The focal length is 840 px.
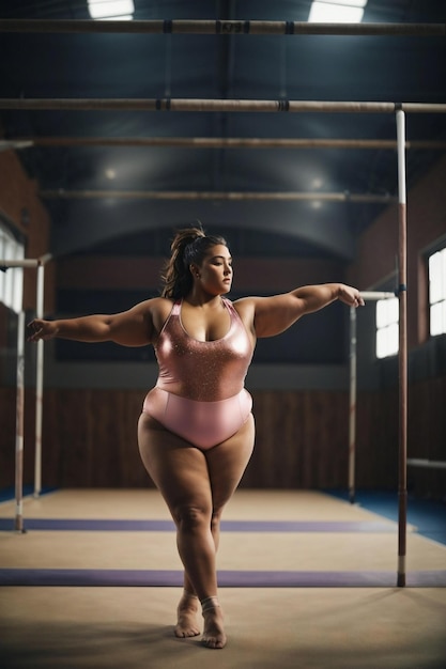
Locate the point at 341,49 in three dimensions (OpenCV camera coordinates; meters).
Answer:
(1.23, -2.96, 8.73)

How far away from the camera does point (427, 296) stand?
1046 centimetres

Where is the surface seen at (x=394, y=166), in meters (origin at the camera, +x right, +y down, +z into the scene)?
(2.34, -2.30, 11.48)

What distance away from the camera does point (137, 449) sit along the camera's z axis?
12.8m

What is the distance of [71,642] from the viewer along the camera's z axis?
2719 millimetres

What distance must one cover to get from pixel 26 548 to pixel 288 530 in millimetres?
2273

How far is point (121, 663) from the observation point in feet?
8.14

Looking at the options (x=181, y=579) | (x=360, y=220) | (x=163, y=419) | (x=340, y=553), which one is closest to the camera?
(x=163, y=419)

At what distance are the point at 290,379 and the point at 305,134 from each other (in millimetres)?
4113

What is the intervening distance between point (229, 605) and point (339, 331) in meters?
10.5

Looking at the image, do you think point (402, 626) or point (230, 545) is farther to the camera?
point (230, 545)

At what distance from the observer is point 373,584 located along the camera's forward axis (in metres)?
3.86

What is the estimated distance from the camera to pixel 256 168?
12.9 metres

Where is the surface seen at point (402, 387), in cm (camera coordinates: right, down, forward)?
(83, 24, 389)

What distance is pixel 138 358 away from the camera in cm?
1347

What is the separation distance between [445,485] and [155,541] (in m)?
4.91

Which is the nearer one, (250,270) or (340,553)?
(340,553)

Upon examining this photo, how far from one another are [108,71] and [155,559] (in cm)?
639

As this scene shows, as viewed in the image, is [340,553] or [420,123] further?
[420,123]

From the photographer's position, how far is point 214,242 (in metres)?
2.99

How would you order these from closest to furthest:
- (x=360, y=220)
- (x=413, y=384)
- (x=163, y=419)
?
1. (x=163, y=419)
2. (x=413, y=384)
3. (x=360, y=220)

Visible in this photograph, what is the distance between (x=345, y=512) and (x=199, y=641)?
19.1ft

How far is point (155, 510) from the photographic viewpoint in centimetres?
862
